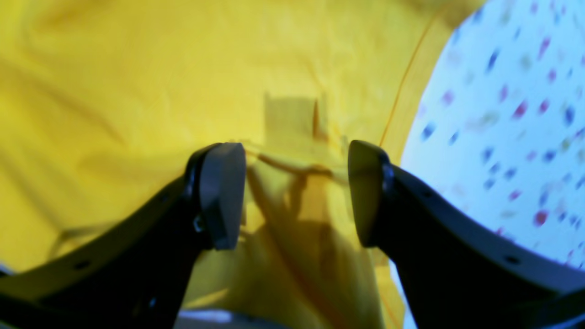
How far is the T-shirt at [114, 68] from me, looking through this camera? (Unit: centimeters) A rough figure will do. 13 centimeters
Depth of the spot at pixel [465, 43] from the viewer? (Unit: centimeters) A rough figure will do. 18 centimeters
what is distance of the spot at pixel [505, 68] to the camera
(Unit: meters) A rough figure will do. 0.19 meters
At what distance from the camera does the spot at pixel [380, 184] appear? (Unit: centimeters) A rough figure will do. 8 centimeters
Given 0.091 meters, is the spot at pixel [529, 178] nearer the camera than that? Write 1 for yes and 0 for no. 0
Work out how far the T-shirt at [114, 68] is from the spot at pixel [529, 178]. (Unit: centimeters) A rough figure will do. 30 centimeters
